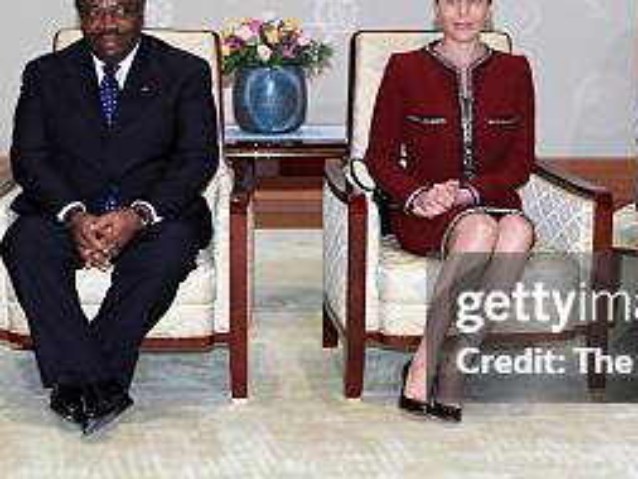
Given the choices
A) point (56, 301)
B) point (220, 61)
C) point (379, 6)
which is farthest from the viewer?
point (379, 6)

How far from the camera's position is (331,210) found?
17.1ft

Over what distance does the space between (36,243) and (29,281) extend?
4.3 inches

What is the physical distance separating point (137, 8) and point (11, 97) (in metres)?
2.89

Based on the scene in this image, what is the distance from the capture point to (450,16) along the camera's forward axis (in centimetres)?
495

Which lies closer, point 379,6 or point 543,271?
point 543,271

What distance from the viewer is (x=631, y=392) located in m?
5.01

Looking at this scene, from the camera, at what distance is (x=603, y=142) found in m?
7.96

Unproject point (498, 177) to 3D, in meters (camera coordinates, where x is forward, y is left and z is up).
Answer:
(4.98, -0.54, 0.19)

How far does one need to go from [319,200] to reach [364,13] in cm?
98

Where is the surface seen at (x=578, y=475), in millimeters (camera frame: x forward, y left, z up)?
(4237, -658, -597)

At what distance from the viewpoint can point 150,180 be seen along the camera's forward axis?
498cm

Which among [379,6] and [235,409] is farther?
[379,6]

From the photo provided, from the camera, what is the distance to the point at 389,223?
5.07 m

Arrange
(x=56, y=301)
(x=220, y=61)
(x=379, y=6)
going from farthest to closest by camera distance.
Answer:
(x=379, y=6) > (x=220, y=61) > (x=56, y=301)

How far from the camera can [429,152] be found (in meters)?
5.01

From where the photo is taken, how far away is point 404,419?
4.73m

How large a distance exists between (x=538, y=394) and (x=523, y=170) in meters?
0.67

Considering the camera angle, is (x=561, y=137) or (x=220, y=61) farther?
(x=561, y=137)

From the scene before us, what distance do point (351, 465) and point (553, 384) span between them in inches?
40.2

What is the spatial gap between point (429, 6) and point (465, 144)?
109 inches

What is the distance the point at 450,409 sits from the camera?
15.3 feet

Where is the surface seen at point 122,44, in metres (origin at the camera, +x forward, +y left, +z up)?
(4.95, 0.59, 0.59)
